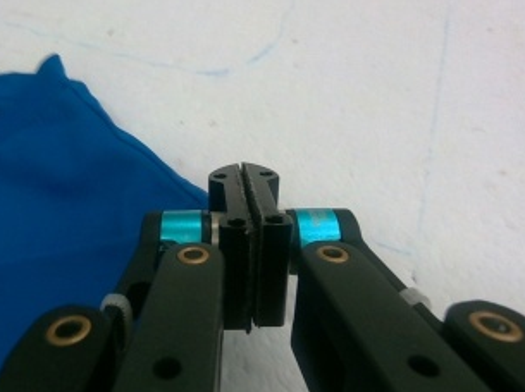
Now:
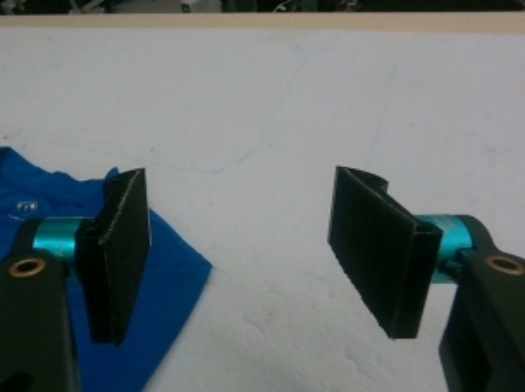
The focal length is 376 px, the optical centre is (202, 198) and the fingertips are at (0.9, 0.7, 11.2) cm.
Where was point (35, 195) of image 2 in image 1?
out of view
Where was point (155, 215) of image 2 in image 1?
[132, 137]
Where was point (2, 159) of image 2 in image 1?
out of view
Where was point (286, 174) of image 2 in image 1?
[322, 86]
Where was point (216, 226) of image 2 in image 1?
[224, 158]
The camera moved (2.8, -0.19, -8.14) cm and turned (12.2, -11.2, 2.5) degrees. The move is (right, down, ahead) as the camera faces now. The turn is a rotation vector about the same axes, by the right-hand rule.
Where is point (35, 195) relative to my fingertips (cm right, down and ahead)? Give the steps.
Match in image 1: out of view, so can't triangulate
Depth by eye ≈ 26.3 cm
Right of the camera = (x − centre x) × depth / focal length = (35 − 202) × 26.3 / 376 = -11.7 cm
Down from the camera = (y − centre y) × depth / focal length = (195 − 198) × 26.3 / 376 = -0.2 cm
From the fingertips = (right, down, depth) − fingertips = (-11.7, -0.2, 26.3) − (0.9, 0.7, 11.2) = (-12.6, -0.9, 15.1) cm
Would closing now pinch that exact spot? no
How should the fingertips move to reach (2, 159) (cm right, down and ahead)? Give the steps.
Match in image 1: out of view, so can't triangulate
Depth by eye ≈ 30.0 cm
Right of the camera ≈ -16.1 cm
Down from the camera ≈ -3.2 cm
From the fingertips = (right, down, depth) − fingertips = (-16.1, -3.2, 30.0) − (0.9, 0.7, 11.2) = (-17.0, -3.9, 18.8) cm
Would closing now pinch that exact spot? no
